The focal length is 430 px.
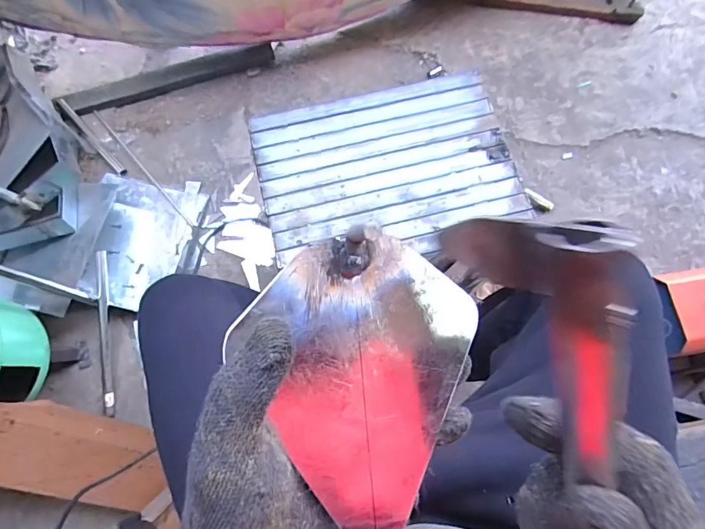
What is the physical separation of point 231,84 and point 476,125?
0.74m

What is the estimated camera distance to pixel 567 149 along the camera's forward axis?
103.1 centimetres

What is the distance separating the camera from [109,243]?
3.239 ft

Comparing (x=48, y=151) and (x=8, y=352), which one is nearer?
(x=8, y=352)

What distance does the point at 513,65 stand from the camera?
1085 millimetres

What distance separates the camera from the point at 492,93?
1.06 meters

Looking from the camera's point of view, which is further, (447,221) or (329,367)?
(447,221)

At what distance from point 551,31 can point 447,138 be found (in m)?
0.77

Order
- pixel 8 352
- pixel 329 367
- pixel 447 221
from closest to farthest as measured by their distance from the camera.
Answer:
1. pixel 329 367
2. pixel 447 221
3. pixel 8 352

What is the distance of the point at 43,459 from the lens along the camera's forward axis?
0.76 meters

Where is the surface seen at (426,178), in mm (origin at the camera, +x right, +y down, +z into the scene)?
(102, -118, 595)

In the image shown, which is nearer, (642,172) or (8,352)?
(8,352)

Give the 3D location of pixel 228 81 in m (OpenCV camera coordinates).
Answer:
(-0.316, -0.466, 1.102)

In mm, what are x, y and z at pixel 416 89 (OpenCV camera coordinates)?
(94, -255, 630)

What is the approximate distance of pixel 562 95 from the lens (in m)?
1.07

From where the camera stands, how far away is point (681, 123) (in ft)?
3.41

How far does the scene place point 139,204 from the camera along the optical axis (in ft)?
3.34

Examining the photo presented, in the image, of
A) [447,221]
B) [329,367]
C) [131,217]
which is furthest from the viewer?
[131,217]

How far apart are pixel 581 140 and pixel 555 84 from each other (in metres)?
0.17

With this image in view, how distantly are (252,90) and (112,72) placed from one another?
35.1cm

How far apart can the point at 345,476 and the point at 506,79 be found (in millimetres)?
1106

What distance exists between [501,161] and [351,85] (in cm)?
61.2

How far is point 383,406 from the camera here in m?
0.22
